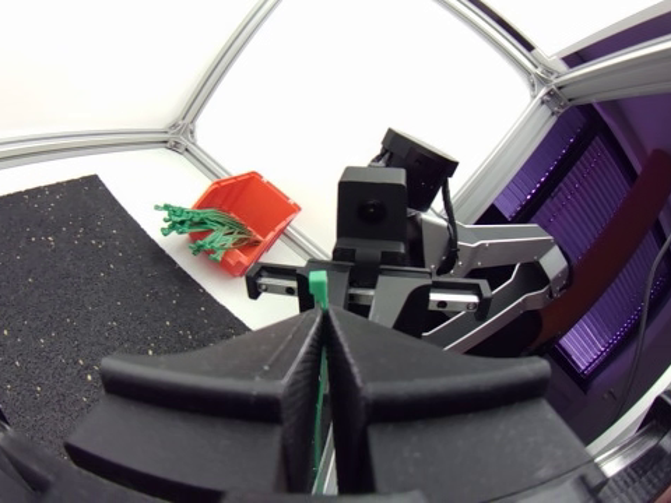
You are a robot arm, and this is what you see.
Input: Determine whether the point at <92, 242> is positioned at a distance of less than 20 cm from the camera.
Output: No.
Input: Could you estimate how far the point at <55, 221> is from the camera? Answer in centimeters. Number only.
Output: 32.6
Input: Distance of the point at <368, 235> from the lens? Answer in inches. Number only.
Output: 8.2
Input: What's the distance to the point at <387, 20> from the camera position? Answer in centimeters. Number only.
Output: 62.1
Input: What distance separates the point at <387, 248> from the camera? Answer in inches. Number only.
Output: 7.9
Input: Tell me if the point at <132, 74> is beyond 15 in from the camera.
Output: Yes.
